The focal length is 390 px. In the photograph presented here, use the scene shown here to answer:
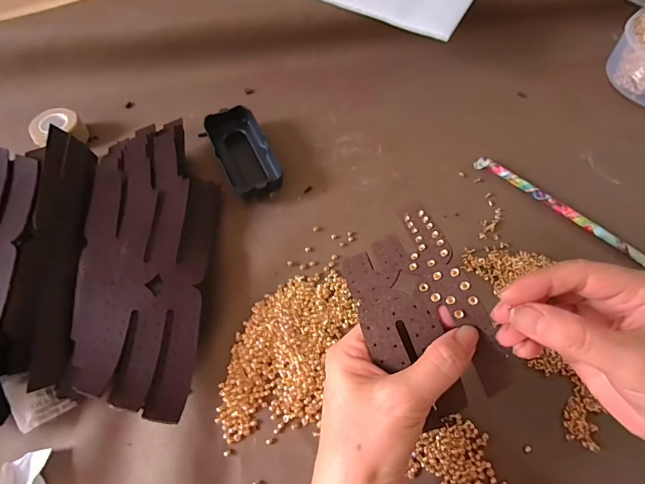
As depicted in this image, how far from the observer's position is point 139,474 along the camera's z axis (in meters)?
0.271

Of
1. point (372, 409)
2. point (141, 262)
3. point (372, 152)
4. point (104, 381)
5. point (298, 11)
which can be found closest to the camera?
point (372, 409)

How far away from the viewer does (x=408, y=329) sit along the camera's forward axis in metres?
0.220

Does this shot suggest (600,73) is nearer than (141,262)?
No

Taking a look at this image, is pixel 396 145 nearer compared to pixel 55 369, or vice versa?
pixel 55 369

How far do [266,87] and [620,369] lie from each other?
0.438 meters

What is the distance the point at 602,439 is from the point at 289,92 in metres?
0.447

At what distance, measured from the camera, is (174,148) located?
38.3 cm

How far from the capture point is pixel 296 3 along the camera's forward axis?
1.508ft

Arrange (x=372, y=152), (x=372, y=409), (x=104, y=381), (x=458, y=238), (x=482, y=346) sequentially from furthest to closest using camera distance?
(x=372, y=152), (x=458, y=238), (x=104, y=381), (x=482, y=346), (x=372, y=409)

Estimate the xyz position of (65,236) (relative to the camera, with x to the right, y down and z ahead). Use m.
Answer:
(-0.218, -0.004, 0.340)

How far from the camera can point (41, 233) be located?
33.0 cm

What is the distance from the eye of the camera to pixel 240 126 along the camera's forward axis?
1.396 feet

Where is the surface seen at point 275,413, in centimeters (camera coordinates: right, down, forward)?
(-3.4, 12.6, 28.8)

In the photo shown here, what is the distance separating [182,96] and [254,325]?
11.70 inches

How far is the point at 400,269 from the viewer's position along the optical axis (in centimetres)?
23.7

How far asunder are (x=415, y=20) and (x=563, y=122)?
207 millimetres

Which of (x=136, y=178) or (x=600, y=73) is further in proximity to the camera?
(x=600, y=73)

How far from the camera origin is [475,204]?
1.250 ft

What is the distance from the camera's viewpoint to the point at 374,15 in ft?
1.427

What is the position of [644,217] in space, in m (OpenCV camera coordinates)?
(0.318, -0.025, 0.370)

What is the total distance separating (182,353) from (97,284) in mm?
90

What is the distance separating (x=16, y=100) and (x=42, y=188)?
0.186 meters
